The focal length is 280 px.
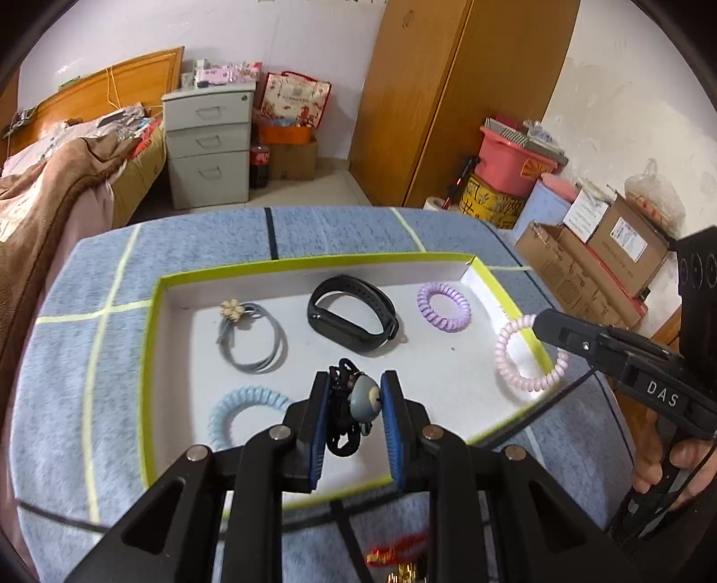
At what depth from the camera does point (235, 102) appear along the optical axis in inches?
31.05

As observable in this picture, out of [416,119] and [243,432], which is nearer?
[243,432]

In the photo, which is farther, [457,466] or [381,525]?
[381,525]

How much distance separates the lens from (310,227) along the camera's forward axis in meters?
0.273

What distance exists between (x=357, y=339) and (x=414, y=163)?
973 millimetres

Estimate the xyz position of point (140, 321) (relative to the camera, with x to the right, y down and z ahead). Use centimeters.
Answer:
(-16.2, 1.0, 16.3)

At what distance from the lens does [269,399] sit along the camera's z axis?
15.1 cm

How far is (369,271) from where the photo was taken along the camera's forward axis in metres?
0.224

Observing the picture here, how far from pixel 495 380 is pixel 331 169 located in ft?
5.724

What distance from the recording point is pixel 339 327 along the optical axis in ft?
0.589

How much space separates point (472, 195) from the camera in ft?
3.129

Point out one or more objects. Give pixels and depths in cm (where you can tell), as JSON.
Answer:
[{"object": "grey-blue bead", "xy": [364, 397], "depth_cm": 11.1}, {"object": "light blue spiral tie", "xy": [242, 413]}, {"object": "flower", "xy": [253, 341], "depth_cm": 17.8}, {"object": "yellow-green tray", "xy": [314, 263], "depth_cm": 20.0}, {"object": "purple spiral tie", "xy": [444, 306]}, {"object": "pink bin", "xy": [511, 162], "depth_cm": 76.0}]

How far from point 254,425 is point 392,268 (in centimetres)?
16.1

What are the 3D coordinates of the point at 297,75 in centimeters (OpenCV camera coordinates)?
(-30.2, -122.6, 104.2)

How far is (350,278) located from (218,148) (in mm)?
1134

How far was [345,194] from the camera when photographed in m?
1.431

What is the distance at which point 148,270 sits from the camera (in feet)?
0.641

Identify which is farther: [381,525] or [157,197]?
[157,197]
